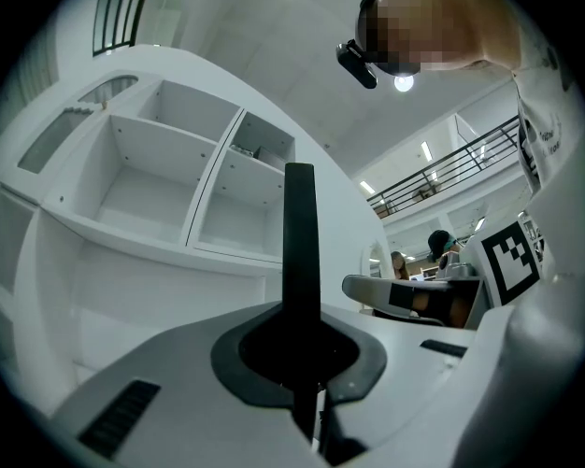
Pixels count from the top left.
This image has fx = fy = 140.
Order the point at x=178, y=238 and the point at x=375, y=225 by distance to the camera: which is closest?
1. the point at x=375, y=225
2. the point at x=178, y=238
2
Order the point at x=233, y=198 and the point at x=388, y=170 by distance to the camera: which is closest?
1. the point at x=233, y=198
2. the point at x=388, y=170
1
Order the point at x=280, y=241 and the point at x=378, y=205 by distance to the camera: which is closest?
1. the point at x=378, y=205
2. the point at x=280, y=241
2
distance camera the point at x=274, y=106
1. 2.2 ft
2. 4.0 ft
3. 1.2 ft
2
